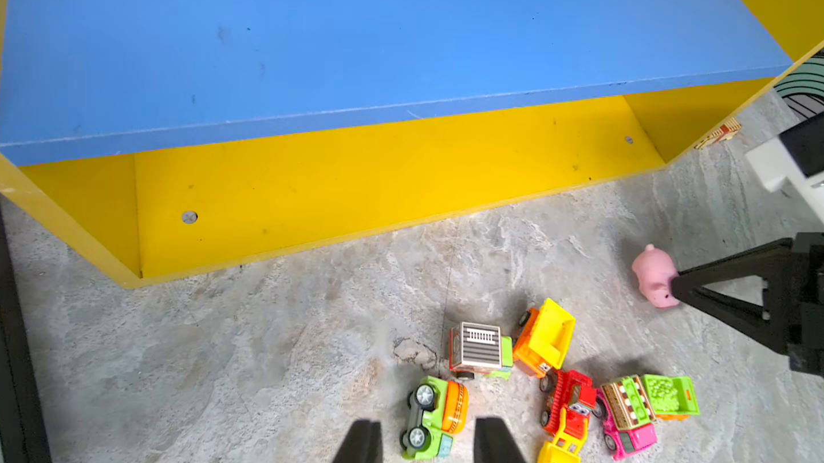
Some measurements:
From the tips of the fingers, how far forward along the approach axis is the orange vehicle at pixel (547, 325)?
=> approximately 15.9 cm
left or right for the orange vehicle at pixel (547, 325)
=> right
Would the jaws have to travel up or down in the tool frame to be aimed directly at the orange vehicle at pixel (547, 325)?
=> down
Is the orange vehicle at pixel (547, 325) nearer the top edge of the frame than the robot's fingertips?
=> yes
